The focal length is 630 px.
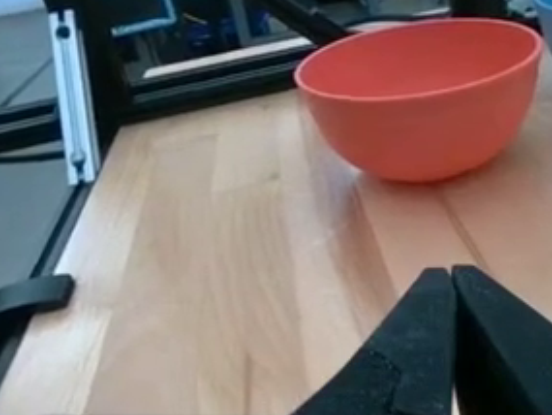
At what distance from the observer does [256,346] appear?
284 millimetres

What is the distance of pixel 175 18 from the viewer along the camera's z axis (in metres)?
2.323

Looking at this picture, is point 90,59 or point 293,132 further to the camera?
point 90,59

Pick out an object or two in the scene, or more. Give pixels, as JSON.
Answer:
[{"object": "red bowl", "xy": [421, 94]}]

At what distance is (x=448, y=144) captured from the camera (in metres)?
0.332

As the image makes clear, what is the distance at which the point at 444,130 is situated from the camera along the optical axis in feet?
1.065

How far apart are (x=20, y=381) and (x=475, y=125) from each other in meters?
0.251

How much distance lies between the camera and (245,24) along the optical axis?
2497mm

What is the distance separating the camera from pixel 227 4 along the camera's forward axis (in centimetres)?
245.4

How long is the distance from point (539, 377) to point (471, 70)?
1.261 ft

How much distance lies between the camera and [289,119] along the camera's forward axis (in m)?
0.516

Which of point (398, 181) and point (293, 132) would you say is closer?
point (398, 181)

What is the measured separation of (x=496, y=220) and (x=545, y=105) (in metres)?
0.154

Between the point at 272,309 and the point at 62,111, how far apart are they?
291mm

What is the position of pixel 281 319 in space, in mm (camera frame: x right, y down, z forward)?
(4, 51, 296)

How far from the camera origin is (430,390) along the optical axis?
63mm

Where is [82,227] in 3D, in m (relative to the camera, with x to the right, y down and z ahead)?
(-0.122, 0.013, 0.432)

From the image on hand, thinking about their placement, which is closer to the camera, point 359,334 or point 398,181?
point 359,334
